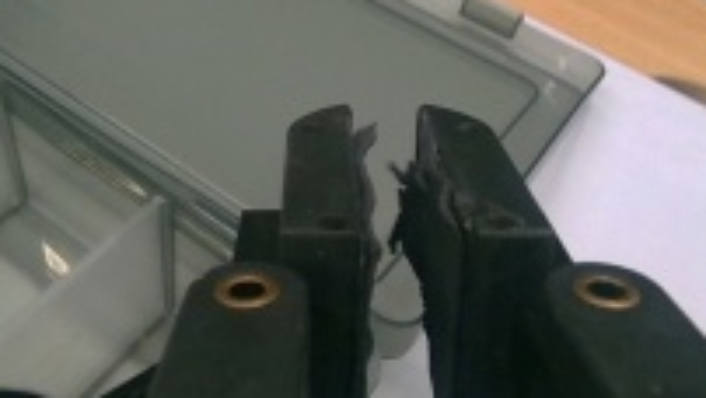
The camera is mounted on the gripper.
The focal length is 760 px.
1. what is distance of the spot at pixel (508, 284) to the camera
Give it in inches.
2.9 inches
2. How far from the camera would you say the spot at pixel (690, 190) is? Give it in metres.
0.225 metres
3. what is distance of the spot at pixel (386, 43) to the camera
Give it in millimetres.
240 millimetres
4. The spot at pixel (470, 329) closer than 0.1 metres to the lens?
yes
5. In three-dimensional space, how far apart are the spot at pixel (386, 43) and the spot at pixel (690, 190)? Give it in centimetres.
10.0 centimetres
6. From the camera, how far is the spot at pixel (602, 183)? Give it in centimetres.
22.1 centimetres
